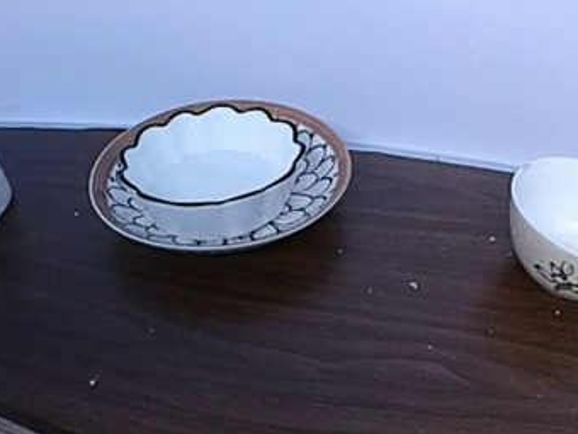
I'd like the distance from the camera to the surface at <575, 29>. Give it in centimeters. Just the number.
44.3

I'd like the distance from the camera to the surface at <274, 171>. Give it in centimeters. Just the number.
46.1

I'd like the distance from the camera to the surface at <500, 366>. Give it in centimeters. Just the number.
34.1

I'd like the distance from the camera to the surface at <362, 237>. Give it in centimeters. Just the number.
43.9

